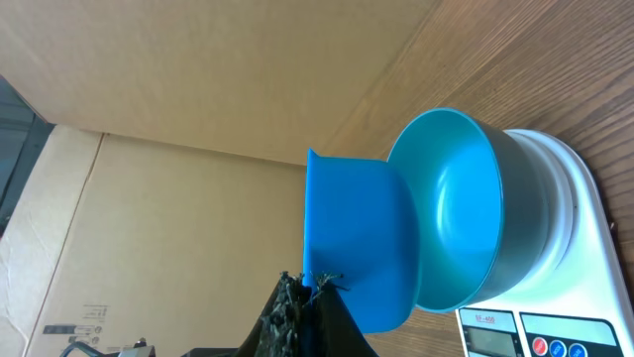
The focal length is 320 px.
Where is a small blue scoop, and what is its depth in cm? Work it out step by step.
Position in the image: (362, 241)
Endpoints: (305, 240), (418, 244)
Span in the image = √((418 − 305)² + (244 − 240)²) = 113 px
True span ≈ 3.8 cm
Distance from the camera = focal length × true span ÷ span in the image = 320 × 3.8 ÷ 113 = 10.8 cm
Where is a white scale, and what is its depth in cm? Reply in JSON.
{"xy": [562, 315], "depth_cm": 23.1}
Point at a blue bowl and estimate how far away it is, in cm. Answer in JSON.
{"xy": [463, 165], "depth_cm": 30.8}
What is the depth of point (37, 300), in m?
0.71
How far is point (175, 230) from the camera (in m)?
0.88
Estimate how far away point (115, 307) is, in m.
0.76
